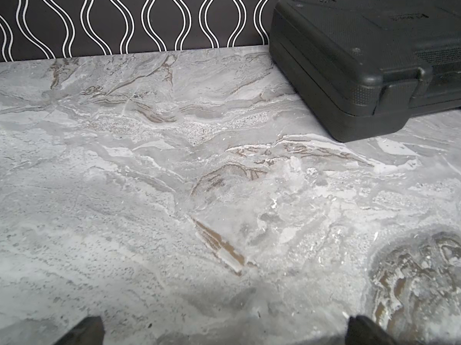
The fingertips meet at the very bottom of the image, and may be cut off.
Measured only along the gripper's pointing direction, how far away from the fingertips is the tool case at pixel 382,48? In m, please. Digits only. 0.183
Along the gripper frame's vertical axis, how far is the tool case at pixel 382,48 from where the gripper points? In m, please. up: 0.088
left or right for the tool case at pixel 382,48 right
